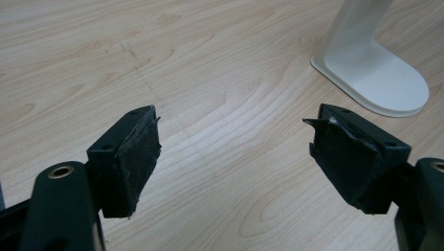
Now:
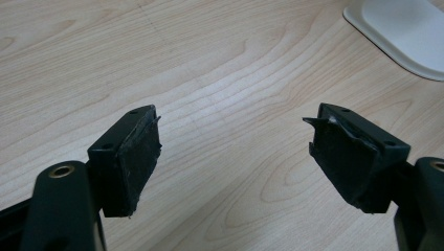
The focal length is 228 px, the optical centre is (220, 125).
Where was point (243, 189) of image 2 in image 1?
[224, 226]
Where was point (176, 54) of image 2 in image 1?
[167, 109]
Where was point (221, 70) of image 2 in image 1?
[205, 121]
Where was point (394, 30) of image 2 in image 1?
[353, 75]
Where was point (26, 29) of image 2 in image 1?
[44, 96]
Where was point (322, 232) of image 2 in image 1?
out of view
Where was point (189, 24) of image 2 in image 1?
[177, 81]
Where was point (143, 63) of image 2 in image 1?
hidden
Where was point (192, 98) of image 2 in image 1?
[180, 147]
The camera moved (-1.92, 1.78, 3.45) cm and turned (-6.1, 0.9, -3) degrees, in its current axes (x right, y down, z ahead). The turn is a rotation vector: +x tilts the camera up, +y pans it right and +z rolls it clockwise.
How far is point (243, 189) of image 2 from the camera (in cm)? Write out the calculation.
In image 1: (224, 226)
Lens distortion: small
Without the rotation = (224, 226) rotated by (6.1, -0.9, 3) degrees = (216, 198)
Parallax in x = 216 - 243 = -27 px
Pixels from centre = 216 - 220 = -4 px
Depth = (focal length × move right - pixels from centre × move ahead) / parallax = (228 × (-1.92) - (-4) × 3.45) / (-27) = (-437.76 - (-13.8)) / (-27) = -423.96 / (-27) = 15.7 cm
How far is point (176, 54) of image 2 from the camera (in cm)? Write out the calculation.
In image 1: (167, 109)
Lens distortion: small
Without the rotation = (167, 109) rotated by (6.1, -0.9, 3) degrees = (164, 81)
Parallax in y = 81 - 54 = 27 px
Pixels from centre = 81 - 125 = -44 px
Depth = (focal length × move down - pixels from centre × move ahead) / parallax = (228 × 1.78 - (-44) × 3.45) / 27 = (405.84 - (-151.8)) / 27 = 557.64 / 27 = 20.7 cm
